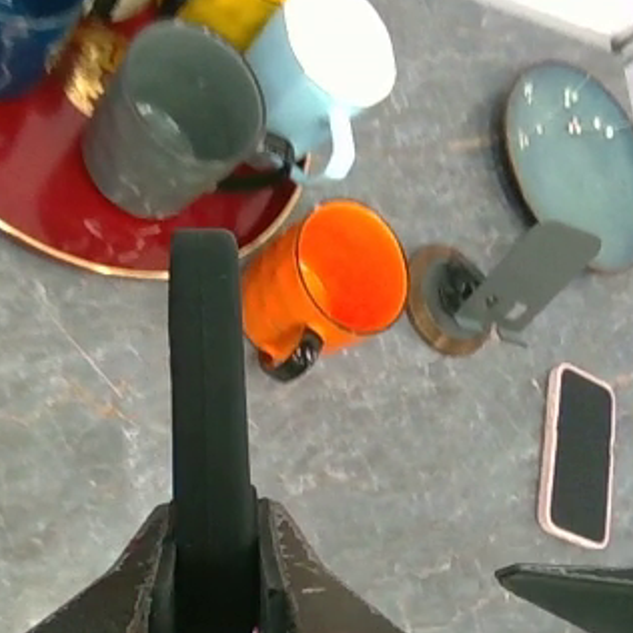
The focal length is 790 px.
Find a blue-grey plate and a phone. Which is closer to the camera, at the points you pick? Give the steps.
Blue-grey plate: pixel (575, 153), depth ~ 75.6 cm
Phone: pixel (575, 477), depth ~ 65.9 cm
Compare the depths: 65.9 < 75.6
Closer to the camera: phone
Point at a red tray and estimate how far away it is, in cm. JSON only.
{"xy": [7, 157], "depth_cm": 47.3}
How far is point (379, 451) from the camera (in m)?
0.574
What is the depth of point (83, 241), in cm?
48.4
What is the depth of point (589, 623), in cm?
29.8
